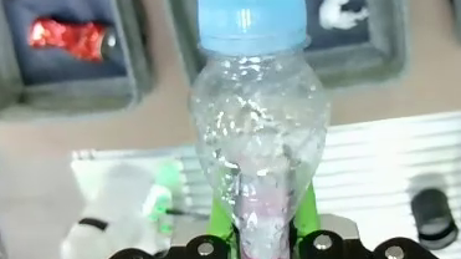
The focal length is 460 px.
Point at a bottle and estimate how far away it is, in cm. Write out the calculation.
Position in the image: (260, 106)
Opposite edges: (205, 172), (321, 155)
Apparent size = sqrt((321 - 205)**2 + (172 - 155)**2) = 117 px
True size ~ 3.1 cm
Depth = focal length * true size / apparent size = 460 * 3.1 / 117 = 12.2 cm
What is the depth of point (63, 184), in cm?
190.2
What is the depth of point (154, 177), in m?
0.902
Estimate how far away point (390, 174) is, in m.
0.841
